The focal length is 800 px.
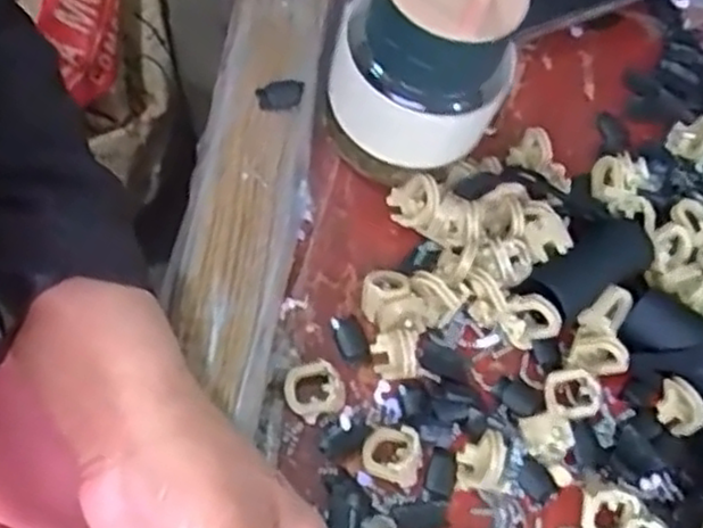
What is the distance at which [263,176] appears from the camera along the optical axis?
37.5 cm

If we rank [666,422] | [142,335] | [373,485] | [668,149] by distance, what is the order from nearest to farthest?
[142,335]
[373,485]
[666,422]
[668,149]

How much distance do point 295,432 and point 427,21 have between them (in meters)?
0.18

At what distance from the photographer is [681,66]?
46.4 cm

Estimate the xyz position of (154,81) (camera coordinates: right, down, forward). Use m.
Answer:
(-0.226, -0.208, 0.933)

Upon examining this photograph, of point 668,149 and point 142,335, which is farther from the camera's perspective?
point 668,149

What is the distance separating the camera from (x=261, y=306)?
0.35 meters

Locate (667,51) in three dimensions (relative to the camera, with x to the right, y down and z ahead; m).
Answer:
(0.185, -0.124, 0.473)

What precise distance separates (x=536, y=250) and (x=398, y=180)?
7.4 centimetres

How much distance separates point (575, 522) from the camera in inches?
13.84

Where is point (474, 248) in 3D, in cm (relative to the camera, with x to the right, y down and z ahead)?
(5.9, -0.7, 38.1)

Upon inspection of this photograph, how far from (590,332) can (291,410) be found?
141 mm

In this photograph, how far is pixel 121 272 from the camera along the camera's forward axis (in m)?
0.27

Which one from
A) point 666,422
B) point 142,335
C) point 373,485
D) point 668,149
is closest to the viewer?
point 142,335

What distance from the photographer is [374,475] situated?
33.8cm

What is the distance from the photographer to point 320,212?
393 millimetres

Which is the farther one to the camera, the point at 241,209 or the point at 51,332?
the point at 241,209

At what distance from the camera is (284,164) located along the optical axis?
0.38 meters

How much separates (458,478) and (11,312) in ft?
0.64

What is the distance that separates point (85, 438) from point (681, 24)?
1.352ft

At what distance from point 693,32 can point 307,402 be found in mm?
326

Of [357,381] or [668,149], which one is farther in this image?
[668,149]

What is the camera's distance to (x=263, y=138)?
0.38 meters
